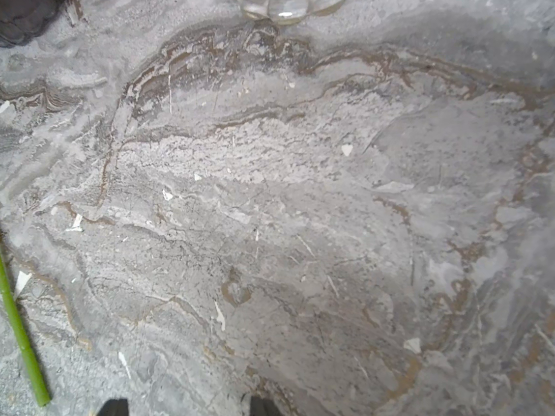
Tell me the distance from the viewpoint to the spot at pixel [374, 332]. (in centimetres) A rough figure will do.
About 15 centimetres from the camera.
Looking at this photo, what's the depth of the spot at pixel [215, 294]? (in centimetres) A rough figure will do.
16 centimetres or so.
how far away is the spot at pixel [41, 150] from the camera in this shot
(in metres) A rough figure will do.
Somewhere near 0.20 metres.
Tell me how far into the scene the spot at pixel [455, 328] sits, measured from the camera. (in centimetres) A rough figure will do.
Somewhere near 15 centimetres.
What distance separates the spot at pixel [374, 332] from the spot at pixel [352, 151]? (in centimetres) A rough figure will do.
Roughly 8 centimetres.
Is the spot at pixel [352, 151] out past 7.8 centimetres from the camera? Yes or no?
yes
